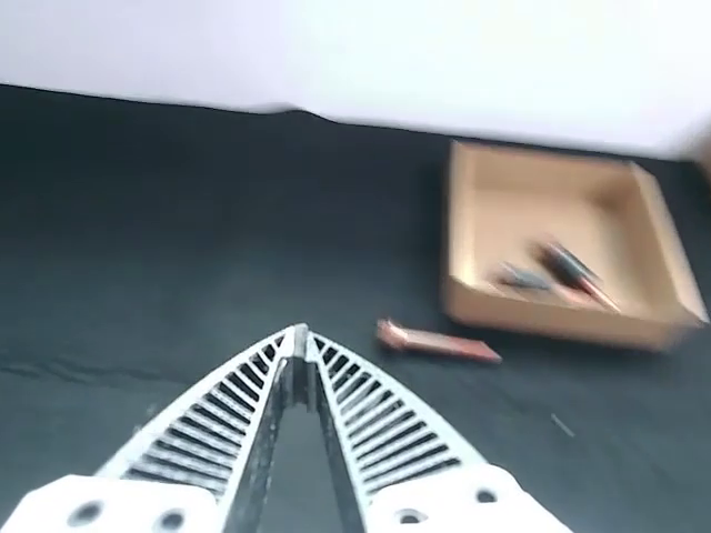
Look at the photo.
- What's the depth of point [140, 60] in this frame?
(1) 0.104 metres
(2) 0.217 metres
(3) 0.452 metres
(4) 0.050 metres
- 3
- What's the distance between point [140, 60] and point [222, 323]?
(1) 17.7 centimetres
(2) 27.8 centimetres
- 2
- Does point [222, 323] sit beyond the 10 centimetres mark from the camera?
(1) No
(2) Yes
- 2
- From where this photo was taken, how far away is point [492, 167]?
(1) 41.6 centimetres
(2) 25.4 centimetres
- 1
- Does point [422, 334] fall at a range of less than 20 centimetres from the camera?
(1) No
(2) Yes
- 1
